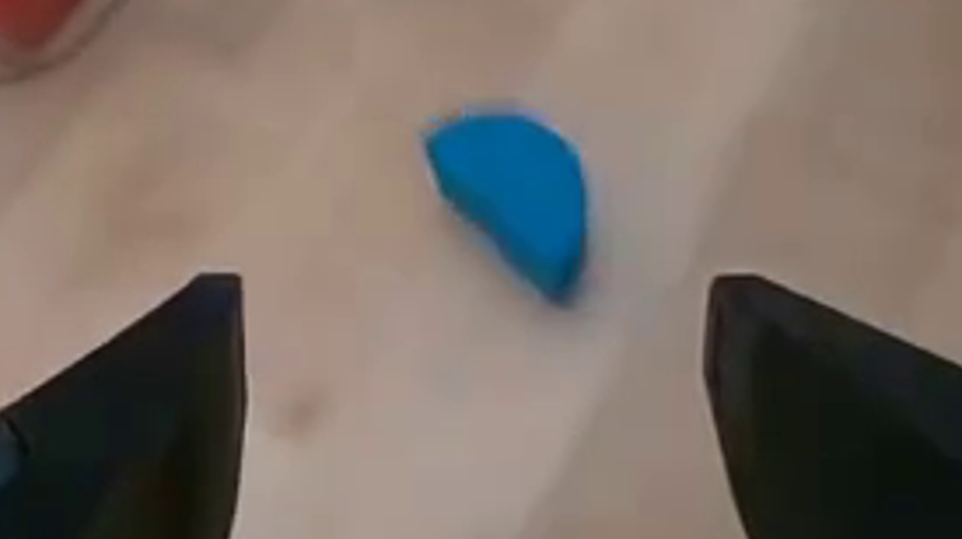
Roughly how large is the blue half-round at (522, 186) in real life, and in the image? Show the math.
True size ≈ 3.8 cm
Edges: (456, 117), (586, 254)
Size in pixels = √((586 - 456)² + (254 - 117)²) = 189 px
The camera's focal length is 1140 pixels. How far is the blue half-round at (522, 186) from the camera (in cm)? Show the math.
Distance = focal length · true size / size in pixels = 1140 · 3.8 / 189 = 22.9 cm
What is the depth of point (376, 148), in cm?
26.3
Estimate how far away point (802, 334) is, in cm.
9.0
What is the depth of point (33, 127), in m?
0.281
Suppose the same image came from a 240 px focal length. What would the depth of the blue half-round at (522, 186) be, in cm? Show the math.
Distance = focal length · true size / size in pixels = 240 · 3.8 / 189 = 4.8 cm
